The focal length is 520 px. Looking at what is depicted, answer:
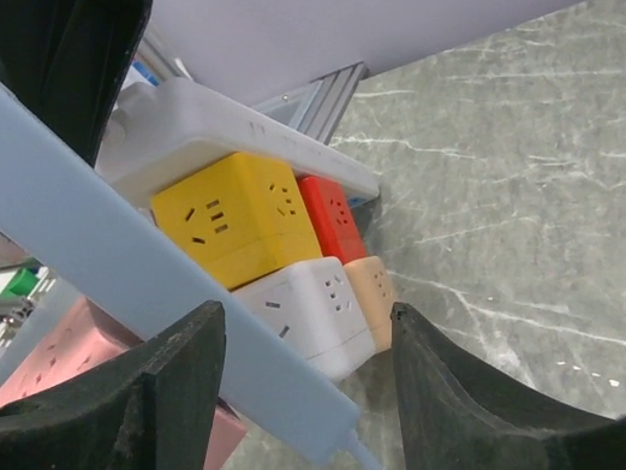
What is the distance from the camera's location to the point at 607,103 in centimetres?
39.9

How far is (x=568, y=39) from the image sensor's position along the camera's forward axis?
483 millimetres

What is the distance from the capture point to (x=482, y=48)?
56.5 centimetres

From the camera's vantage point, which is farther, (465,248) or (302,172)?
(465,248)

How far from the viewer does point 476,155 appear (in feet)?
1.48

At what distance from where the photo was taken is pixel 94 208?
0.467 feet

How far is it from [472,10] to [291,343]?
0.50 metres

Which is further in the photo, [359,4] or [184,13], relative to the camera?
[184,13]

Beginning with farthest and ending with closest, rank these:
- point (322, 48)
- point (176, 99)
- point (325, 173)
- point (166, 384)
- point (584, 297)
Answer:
point (322, 48), point (325, 173), point (584, 297), point (176, 99), point (166, 384)

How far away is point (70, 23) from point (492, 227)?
1.007ft

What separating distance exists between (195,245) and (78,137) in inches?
3.19

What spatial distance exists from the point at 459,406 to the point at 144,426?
5.0 cm

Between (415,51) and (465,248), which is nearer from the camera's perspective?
(465,248)

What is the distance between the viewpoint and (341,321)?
255 millimetres

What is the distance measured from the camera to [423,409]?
3.71 inches

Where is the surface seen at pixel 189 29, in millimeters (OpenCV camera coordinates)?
(-182, -302, 775)

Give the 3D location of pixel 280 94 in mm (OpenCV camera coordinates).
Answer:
(-50, -217, 812)

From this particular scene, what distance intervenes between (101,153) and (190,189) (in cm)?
4.3

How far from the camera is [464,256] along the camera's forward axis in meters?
0.39

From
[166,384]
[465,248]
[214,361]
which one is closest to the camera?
[166,384]

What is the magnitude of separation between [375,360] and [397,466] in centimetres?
8.0

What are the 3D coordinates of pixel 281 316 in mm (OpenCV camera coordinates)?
(-15, 38, 244)

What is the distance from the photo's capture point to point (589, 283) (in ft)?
1.02
